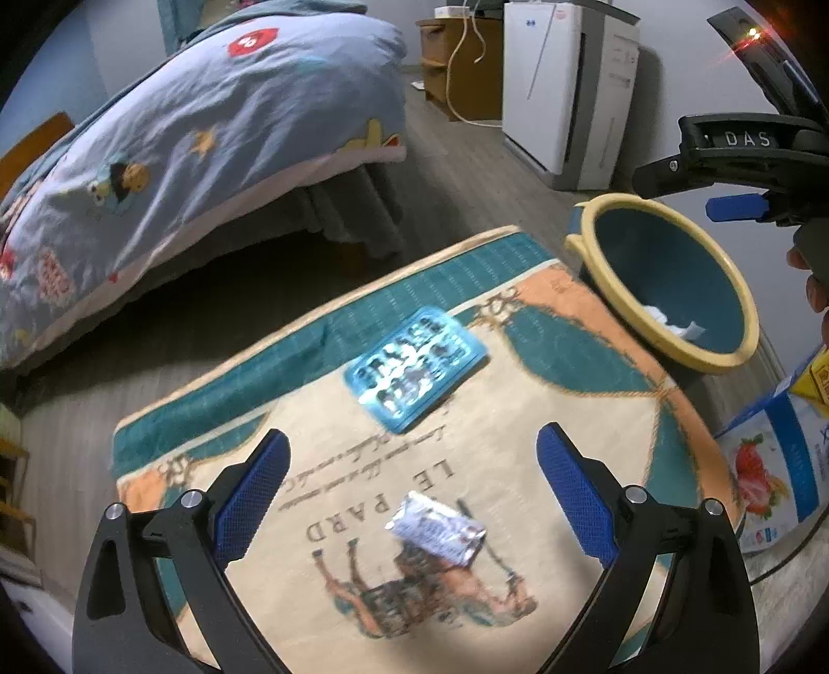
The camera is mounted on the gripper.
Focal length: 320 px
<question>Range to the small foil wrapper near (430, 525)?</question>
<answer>17.8 centimeters</answer>
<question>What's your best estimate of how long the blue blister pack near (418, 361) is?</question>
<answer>9.8 centimeters</answer>
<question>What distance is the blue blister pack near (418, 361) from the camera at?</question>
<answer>24.0 centimeters</answer>
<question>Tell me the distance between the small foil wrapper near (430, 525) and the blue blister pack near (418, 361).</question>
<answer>11.9 centimeters</answer>
